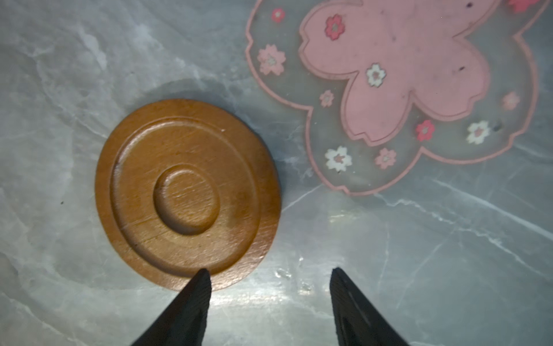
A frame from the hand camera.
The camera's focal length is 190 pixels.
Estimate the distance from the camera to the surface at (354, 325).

0.069 metres, roughly.

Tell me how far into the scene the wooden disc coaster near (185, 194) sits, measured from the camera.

Depth: 0.117 metres.

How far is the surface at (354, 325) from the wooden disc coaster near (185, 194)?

0.101 metres

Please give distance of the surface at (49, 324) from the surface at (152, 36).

That's roughly 0.208 metres.

